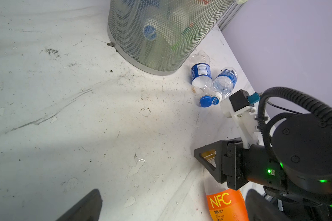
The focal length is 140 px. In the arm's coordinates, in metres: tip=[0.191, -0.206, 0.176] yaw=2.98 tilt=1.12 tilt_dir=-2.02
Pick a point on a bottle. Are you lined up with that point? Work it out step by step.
Bottle: pixel (228, 214)
Going straight down, the gripper lands at: (118, 209)
Offset right in the image ≈ 0.173 m
Offset up in the image ≈ -0.006 m
Image right, in the arm's axes = (cos(yaw), sin(yaw)) = (cos(2.98), sin(2.98)) = (-0.987, 0.161)
Image up, in the arm's axes = (-sin(yaw), cos(yaw)) = (-0.161, -0.987)
Move = offset right × image right + offset up × image up = 0.173 × (-0.987, 0.161) + (-0.006) × (-0.161, -0.987) = (-0.170, 0.034) m
New position = tip + move = (0.191, -0.206) + (-0.170, 0.034) = (0.021, -0.172) m
Distance to move = √((-0.170)² + 0.034²) = 0.173 m
Lined up (within 0.02 m)? 0.173 ≥ 0.02, so no
